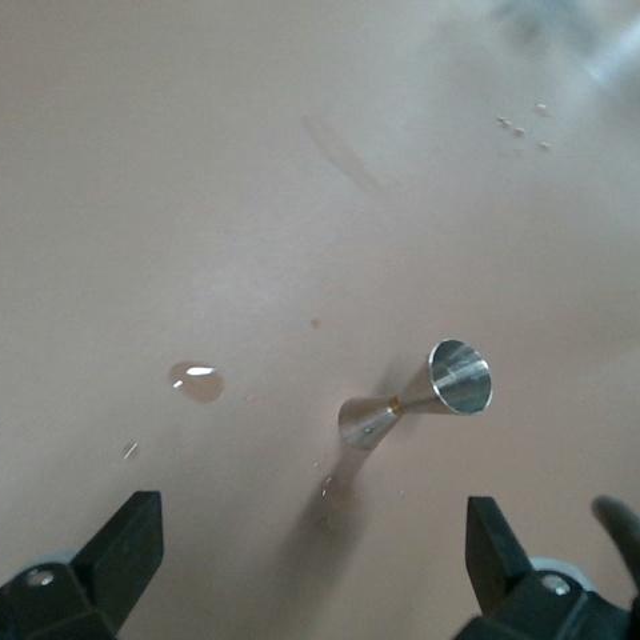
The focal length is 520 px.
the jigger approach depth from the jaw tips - 16.9 cm.
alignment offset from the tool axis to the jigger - Right: 7.7 cm, up: 0.9 cm.
